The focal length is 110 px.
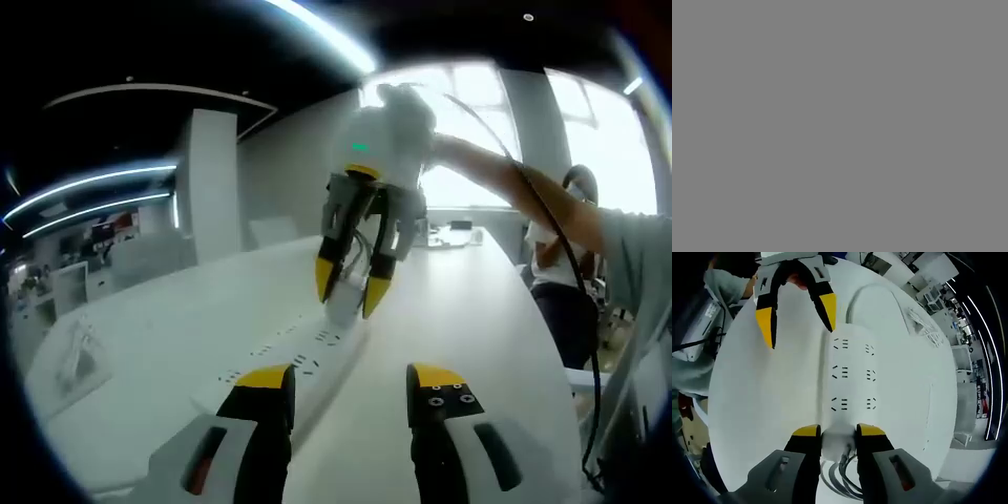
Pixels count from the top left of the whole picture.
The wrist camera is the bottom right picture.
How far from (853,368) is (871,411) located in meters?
0.079

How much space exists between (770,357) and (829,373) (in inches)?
4.08

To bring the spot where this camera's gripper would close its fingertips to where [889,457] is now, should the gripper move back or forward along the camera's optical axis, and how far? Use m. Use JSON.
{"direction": "back", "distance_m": 0.078}

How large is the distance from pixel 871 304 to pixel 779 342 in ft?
0.865

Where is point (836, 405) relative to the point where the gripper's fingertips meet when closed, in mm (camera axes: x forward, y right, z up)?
(36, -14, 14)

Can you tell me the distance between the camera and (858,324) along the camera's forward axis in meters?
0.226

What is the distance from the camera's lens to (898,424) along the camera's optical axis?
0.219 m

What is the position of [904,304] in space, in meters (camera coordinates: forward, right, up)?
(0.340, 0.284, 0.317)

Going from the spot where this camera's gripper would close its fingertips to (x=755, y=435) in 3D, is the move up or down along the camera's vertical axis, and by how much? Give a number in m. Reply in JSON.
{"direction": "down", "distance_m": 0.043}

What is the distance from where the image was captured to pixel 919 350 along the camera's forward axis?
303mm

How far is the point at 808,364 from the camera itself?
179 millimetres

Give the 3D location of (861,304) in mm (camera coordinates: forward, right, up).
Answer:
(244, 58, 194)

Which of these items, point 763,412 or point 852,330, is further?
point 852,330

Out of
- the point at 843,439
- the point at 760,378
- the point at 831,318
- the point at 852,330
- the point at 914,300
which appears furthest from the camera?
the point at 914,300

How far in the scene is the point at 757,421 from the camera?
0.134 meters

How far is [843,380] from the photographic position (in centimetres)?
17.0

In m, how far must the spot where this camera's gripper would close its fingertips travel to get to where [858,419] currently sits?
0.042

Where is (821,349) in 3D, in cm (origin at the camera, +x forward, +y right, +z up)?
(19.1, -3.1, 5.0)

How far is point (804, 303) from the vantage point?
19.4 centimetres

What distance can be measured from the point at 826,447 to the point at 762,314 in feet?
0.544

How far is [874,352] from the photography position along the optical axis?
209 millimetres

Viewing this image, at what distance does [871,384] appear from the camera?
18.6cm

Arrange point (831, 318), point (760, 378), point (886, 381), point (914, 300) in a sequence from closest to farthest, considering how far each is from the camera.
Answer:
1. point (831, 318)
2. point (760, 378)
3. point (886, 381)
4. point (914, 300)

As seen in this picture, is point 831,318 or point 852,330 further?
point 852,330

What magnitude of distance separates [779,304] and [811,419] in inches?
9.46

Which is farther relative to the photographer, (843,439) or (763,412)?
(763,412)

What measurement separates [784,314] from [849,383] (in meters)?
0.184
